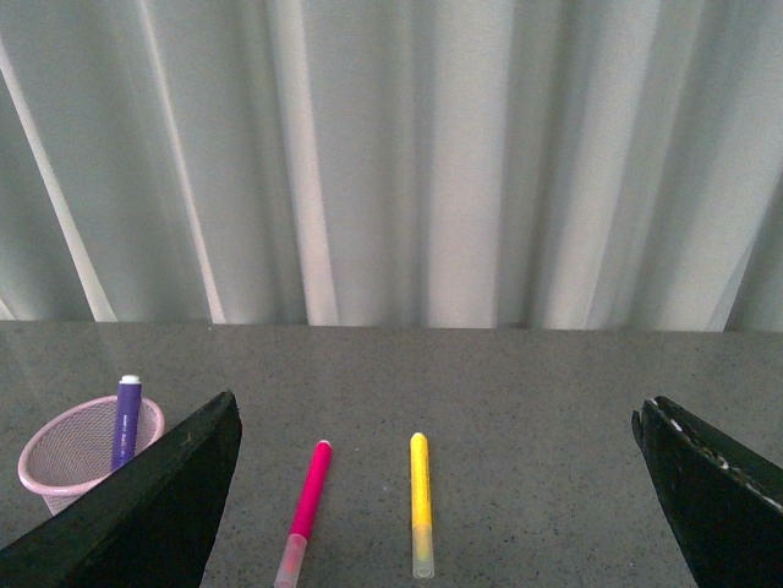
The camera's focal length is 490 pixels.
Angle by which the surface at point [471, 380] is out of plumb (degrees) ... 90 deg
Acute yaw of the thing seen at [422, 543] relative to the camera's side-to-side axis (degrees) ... 89 deg
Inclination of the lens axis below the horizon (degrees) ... 29 deg
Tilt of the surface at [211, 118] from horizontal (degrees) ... 86 deg
